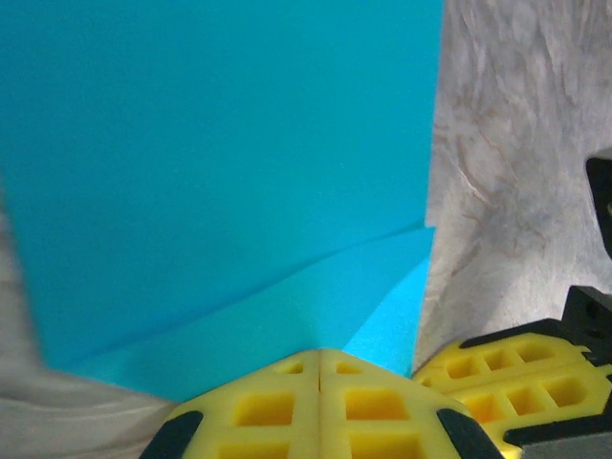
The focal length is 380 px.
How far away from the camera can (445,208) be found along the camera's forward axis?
127mm

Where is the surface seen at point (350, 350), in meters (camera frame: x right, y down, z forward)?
(0.011, 0.033, 0.102)

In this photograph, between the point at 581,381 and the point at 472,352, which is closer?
the point at 581,381

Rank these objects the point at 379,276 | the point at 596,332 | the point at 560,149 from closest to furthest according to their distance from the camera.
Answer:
the point at 379,276
the point at 596,332
the point at 560,149

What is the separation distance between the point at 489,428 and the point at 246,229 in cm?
8.8

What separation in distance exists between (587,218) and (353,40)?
0.290 metres

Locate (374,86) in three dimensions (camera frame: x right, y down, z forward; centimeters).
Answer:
(1.5, -3.5, 9.0)

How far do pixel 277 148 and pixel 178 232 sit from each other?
1.00 inches

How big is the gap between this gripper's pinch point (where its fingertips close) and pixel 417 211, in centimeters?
5.5

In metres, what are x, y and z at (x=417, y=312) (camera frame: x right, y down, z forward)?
(0.035, 0.027, 0.125)

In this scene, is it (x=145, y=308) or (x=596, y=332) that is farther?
(x=596, y=332)

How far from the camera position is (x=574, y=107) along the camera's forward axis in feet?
0.676

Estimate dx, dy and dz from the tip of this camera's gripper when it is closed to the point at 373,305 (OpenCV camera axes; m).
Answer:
(0.016, -0.014, 0.013)

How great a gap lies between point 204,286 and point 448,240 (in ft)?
0.306

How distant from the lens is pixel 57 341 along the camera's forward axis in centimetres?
5.4

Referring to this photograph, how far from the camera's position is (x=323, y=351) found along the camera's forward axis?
88mm

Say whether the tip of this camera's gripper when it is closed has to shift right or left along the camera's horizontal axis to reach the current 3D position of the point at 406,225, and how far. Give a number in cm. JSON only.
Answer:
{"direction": "right", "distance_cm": 2.7}

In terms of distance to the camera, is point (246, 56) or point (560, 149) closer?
point (246, 56)

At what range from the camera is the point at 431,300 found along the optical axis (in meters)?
0.133

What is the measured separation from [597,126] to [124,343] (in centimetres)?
30.7

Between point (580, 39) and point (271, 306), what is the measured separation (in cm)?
21.7

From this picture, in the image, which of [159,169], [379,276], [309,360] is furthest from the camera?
[379,276]

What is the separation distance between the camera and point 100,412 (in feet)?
0.198

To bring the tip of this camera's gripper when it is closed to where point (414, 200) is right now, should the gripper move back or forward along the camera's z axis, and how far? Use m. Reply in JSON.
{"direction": "forward", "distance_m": 0.019}

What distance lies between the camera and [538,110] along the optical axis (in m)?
0.170

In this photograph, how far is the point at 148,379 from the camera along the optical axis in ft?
0.212

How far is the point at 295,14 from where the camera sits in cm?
7.1
